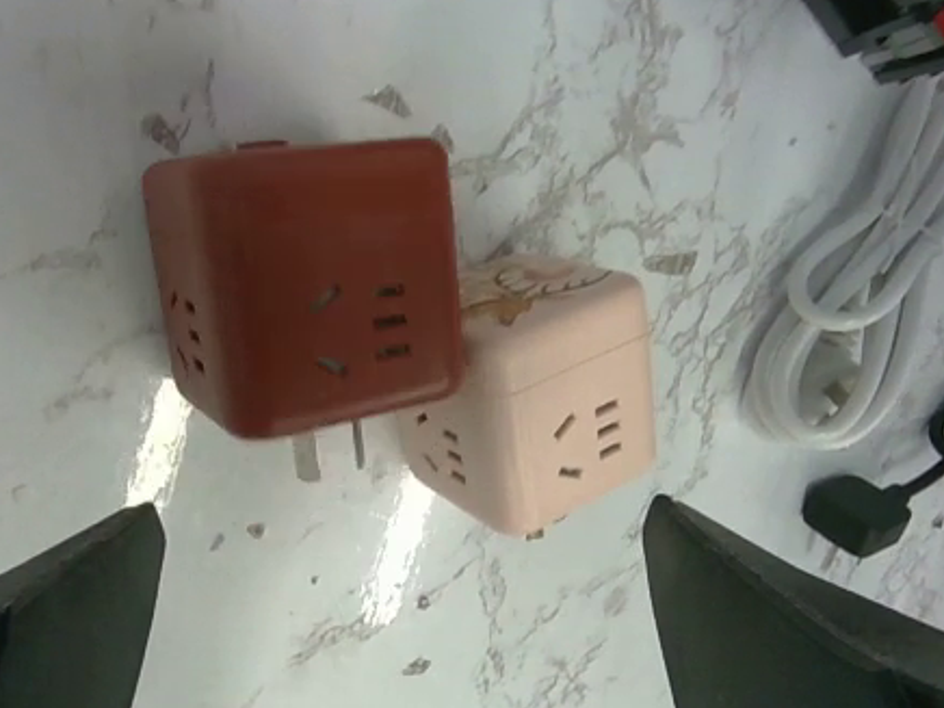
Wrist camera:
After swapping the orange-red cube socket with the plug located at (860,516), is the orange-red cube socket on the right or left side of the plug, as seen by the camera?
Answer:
Right
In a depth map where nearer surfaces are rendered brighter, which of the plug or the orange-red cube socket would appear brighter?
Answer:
The orange-red cube socket
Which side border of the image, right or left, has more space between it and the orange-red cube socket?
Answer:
Right
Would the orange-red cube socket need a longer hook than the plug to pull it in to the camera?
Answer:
No
